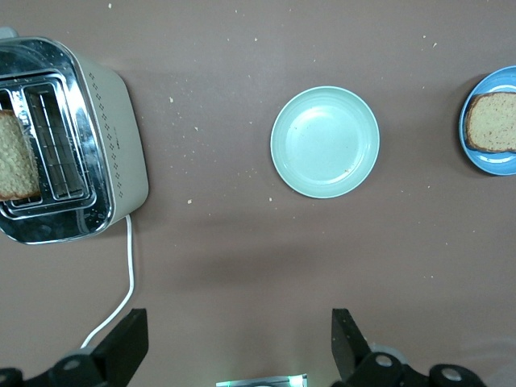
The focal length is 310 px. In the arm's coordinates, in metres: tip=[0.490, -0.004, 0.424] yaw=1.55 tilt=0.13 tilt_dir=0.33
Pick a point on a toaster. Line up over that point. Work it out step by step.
Toaster: pixel (70, 104)
Going straight down, the gripper lands at: (245, 183)
Error right in the picture ≈ -0.205 m
Error up in the picture ≈ 0.131 m
Picture right, in the arm's axes = (cos(yaw), sin(yaw)) = (cos(1.55), sin(1.55)) = (0.021, 1.000)
Picture up, in the arm's axes = (-sin(yaw), cos(yaw)) = (-1.000, 0.021)
Move = error right × picture right + error up × picture up = -0.205 × (0.021, 1.000) + 0.131 × (-1.000, 0.021) = (-0.135, -0.202) m
Goal = tip + move = (0.490, -0.004) + (-0.135, -0.202) = (0.355, -0.206) m
Length of the move = √((-0.135)² + (-0.202)²) = 0.243 m
Lined up before moving (within 0.02 m)? 0.243 ≥ 0.02, so no
